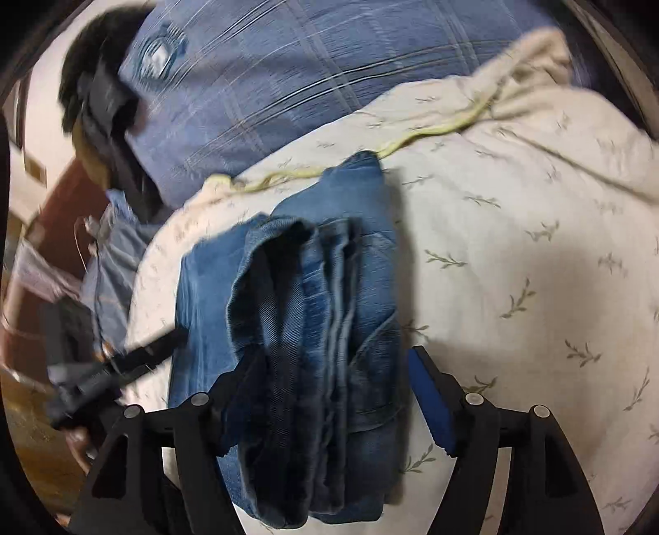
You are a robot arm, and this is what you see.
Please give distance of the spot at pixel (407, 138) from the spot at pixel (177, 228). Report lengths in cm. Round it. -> 44 cm
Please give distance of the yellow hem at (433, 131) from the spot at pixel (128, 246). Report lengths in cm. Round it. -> 74 cm
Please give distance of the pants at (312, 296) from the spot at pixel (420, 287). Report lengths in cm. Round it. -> 7 cm
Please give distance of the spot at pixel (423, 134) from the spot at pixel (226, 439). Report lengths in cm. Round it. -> 27 cm
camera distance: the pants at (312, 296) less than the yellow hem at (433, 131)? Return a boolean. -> True
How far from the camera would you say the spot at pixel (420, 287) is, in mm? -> Approximately 146 mm.
